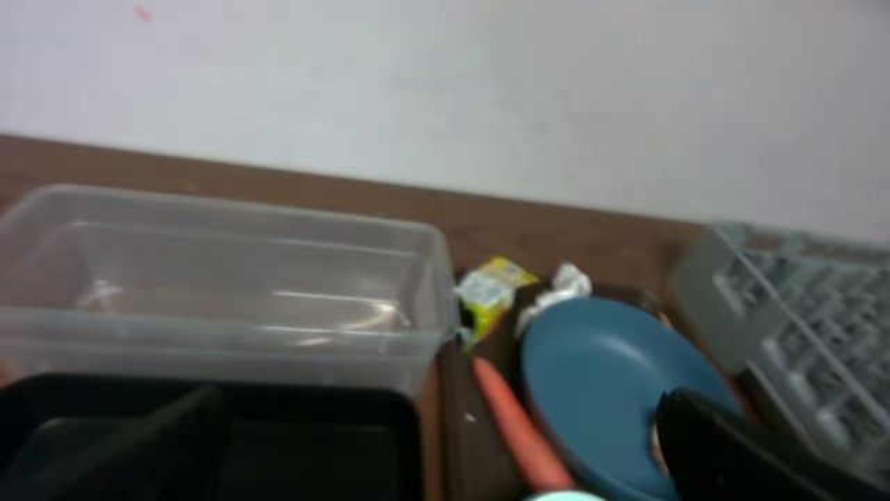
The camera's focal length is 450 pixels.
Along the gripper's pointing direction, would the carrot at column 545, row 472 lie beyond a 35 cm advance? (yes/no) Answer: No.
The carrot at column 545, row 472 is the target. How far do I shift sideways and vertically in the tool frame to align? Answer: Right 7.3 cm; down 22.2 cm.
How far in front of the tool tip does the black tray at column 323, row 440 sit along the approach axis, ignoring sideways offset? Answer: 17.1 cm.
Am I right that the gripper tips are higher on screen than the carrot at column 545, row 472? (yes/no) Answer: Yes.
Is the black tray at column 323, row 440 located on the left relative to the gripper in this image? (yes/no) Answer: Yes.
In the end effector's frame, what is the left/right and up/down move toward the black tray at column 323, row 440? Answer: Left 9.4 cm; down 20.5 cm.
